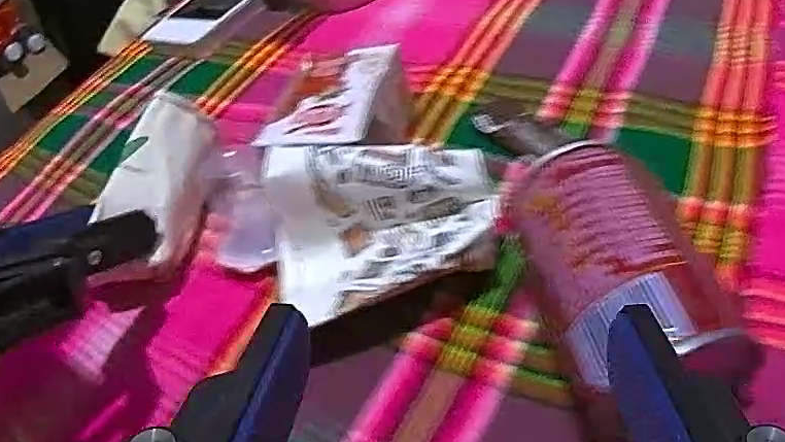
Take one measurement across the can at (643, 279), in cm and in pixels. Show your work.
Physical size ≈ 4.6 cm
Opposite edges: (547, 323), (701, 254)
Apparent size = √((701 - 547)² + (323 - 254)²) = 169 px
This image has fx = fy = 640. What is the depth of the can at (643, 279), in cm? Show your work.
Depth = focal length × physical size / apparent size = 640 × 4.6 / 169 = 17.4 cm
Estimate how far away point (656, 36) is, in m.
0.32
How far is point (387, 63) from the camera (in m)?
0.28
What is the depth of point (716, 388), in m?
0.09
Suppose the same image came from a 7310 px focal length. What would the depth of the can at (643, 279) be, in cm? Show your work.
Depth = focal length × physical size / apparent size = 7310 × 4.6 / 169 = 199.0 cm
